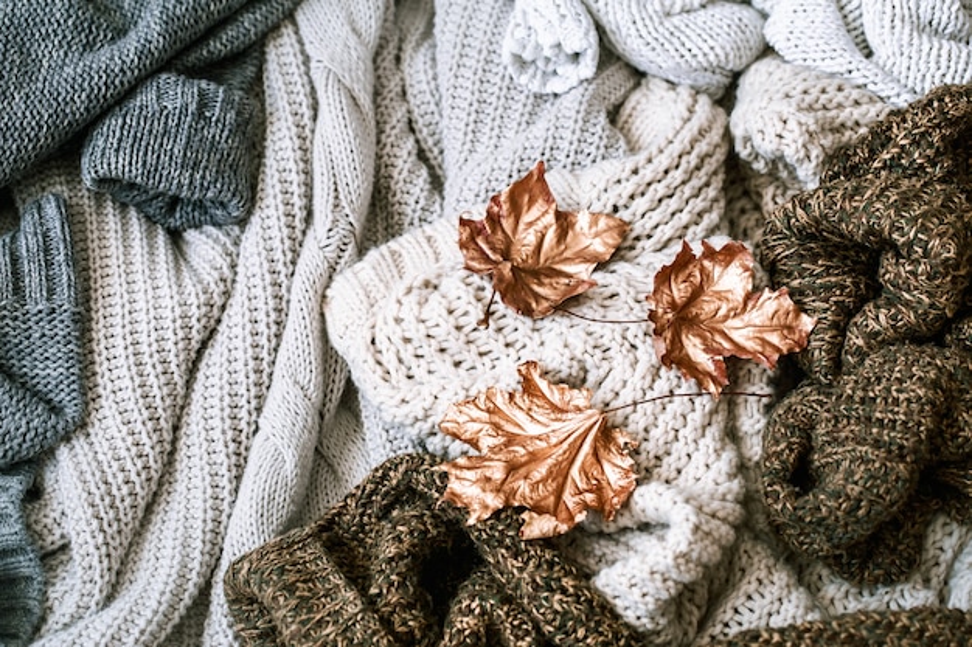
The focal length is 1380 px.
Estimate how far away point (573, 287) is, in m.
0.74
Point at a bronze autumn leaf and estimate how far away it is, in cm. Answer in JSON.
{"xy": [538, 455], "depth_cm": 70.9}
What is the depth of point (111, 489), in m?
0.75
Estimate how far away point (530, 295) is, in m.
0.75
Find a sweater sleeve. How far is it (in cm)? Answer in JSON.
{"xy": [182, 146], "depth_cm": 76.9}
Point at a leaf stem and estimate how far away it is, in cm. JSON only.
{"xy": [685, 396], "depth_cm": 73.3}
